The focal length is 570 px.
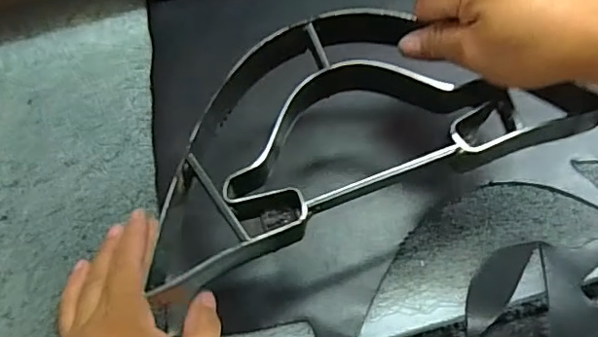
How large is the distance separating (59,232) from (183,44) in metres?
0.174

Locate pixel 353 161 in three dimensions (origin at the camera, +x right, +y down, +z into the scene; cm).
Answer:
(4.2, -0.5, 44.0)

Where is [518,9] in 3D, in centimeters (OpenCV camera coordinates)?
(11.0, -8.0, 28.7)

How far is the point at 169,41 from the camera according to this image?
470 mm

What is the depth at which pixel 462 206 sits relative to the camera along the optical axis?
15.91 inches

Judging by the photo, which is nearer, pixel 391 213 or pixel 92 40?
pixel 391 213

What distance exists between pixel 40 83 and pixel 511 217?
1.228ft

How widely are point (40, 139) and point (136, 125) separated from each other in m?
0.073

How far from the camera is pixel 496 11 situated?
0.955 ft

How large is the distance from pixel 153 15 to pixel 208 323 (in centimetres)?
26.3

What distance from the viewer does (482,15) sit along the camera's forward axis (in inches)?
11.69

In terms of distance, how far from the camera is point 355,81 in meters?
0.352

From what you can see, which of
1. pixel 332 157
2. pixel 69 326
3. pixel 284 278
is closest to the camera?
pixel 69 326

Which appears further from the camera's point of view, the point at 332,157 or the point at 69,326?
the point at 332,157

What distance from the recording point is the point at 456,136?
317mm

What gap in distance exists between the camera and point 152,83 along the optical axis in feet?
1.497

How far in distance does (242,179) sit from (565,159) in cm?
24.2

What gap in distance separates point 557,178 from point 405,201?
112mm

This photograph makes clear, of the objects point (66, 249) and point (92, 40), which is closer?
point (66, 249)

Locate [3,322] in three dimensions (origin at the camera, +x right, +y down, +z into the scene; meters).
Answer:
(-0.199, 0.104, 0.388)

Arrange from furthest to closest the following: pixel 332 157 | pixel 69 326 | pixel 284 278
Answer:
pixel 332 157 → pixel 284 278 → pixel 69 326

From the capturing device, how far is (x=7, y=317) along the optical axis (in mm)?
391

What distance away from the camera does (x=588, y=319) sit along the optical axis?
14.54 inches
